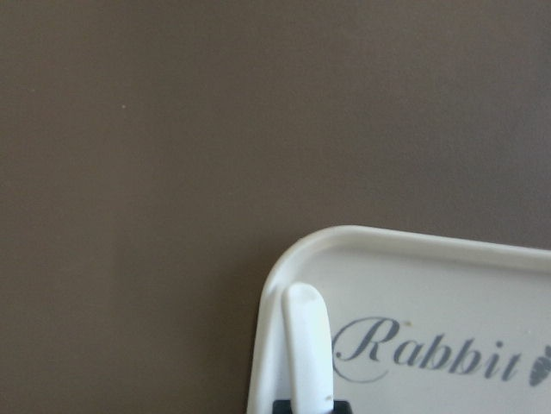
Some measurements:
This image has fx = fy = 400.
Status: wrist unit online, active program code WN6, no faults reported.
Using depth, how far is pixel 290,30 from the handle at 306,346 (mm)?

128 mm.

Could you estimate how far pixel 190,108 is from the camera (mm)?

174 mm.

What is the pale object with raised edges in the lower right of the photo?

A white tray

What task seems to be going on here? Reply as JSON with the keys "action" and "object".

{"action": "picking up or placing", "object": "long white object with a rounded end"}

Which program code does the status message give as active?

The active program code is WN6.

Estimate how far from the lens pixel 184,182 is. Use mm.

174 mm.

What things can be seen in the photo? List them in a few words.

Brown surface, white tray with lettering, long white object

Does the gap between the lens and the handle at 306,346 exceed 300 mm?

No.

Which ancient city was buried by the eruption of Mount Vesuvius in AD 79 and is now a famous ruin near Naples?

The city was Pompeii.

